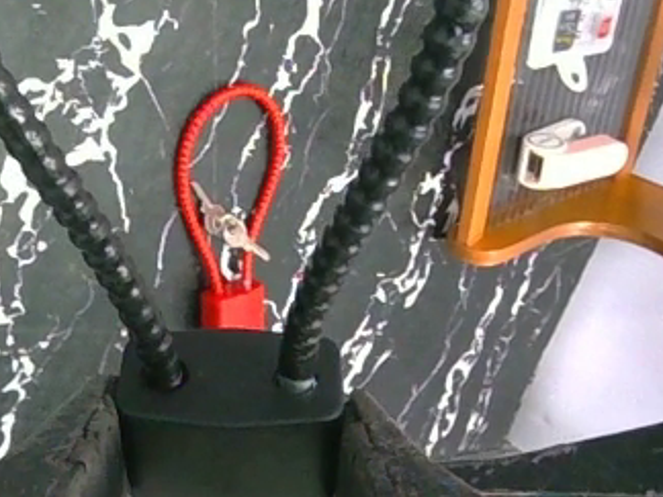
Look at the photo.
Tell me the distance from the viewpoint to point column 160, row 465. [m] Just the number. 0.131
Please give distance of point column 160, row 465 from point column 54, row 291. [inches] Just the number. 11.1
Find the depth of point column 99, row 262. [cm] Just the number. 11.8
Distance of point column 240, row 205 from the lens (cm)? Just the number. 45.2
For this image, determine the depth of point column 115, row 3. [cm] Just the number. 35.6
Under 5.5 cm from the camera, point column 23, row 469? no
